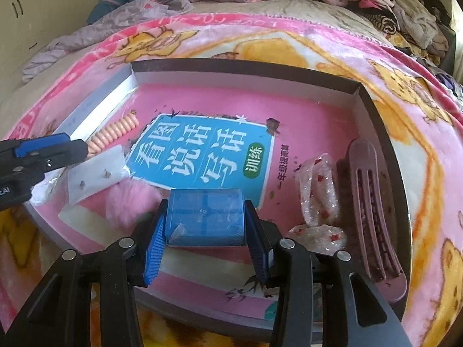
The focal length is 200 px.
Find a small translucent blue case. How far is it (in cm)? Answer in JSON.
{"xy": [206, 217], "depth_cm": 10.1}
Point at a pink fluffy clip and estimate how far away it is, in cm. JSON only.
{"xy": [130, 199], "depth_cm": 10.9}
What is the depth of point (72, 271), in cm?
5.3
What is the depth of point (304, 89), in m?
0.193
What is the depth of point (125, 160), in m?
0.161
